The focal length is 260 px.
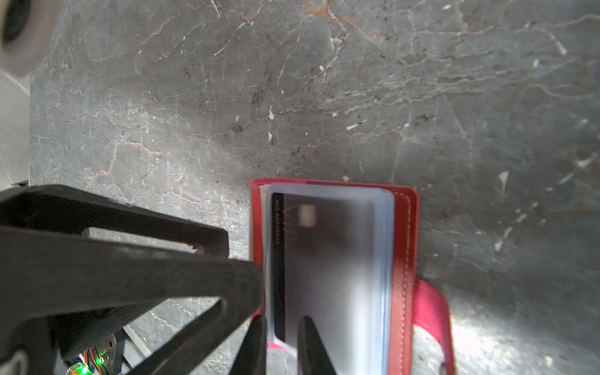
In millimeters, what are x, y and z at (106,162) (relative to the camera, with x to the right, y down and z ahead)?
(-212, -26, 273)

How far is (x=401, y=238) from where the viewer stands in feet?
0.414

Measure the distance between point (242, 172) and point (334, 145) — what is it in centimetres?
6.9

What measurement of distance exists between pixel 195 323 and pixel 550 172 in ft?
0.457

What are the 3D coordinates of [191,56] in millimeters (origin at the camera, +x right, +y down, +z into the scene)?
(-84, -95, 194)

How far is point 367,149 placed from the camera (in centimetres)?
13.7

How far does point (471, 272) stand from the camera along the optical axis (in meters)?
0.121

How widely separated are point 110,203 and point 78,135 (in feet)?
0.923

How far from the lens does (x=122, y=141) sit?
0.254m

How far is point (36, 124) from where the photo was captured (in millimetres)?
375

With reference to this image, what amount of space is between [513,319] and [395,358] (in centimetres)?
5.3

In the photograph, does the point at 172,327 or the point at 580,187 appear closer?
the point at 580,187

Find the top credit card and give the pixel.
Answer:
(324, 269)

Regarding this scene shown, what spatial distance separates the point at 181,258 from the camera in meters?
0.075

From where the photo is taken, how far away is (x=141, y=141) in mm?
237

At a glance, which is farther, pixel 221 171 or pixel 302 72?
pixel 221 171

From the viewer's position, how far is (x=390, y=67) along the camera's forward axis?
12.8 centimetres

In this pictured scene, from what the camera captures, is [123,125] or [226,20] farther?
[123,125]
